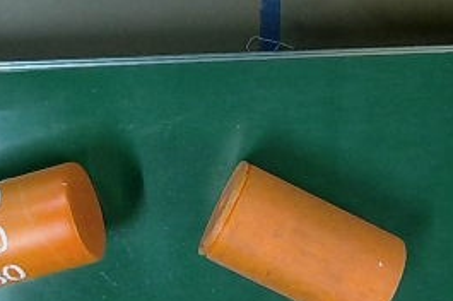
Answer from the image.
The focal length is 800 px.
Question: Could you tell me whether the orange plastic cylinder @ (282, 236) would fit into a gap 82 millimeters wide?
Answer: Yes.

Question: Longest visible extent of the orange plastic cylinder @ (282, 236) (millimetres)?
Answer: 83 millimeters.

